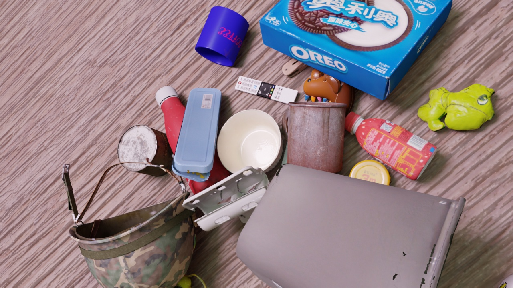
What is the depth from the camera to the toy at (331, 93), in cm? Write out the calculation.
Edge pixels: (303, 82), (354, 99)
Real size across the line of sight ≈ 9.0 cm
Apparent size = √((354 - 303)² + (99 - 82)²) = 54 px
Focal length ≈ 370 px
Distance from the camera = focal length · real size / apparent size = 370 · 9.0 / 54 = 61.7 cm
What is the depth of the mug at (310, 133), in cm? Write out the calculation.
Edge pixels: (314, 101), (314, 169)
Real size across the line of sight ≈ 10.7 cm
Apparent size = 169 - 101 = 68 px
Distance from the camera = focal length · real size / apparent size = 370 · 10.7 / 68 = 58.2 cm
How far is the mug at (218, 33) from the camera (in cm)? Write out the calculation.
Edge pixels: (234, 10), (212, 62)
Real size across the line of sight ≈ 10.9 cm
Apparent size = √((234 - 212)² + (62 - 10)²) = 56 px
Distance from the camera = focal length · real size / apparent size = 370 · 10.9 / 56 = 72.0 cm
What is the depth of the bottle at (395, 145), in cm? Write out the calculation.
Edge pixels: (345, 118), (428, 165)
Real size across the line of sight ≈ 14.6 cm
Apparent size = √((428 - 345)² + (165 - 118)²) = 95 px
Distance from the camera = focal length · real size / apparent size = 370 · 14.6 / 95 = 56.9 cm
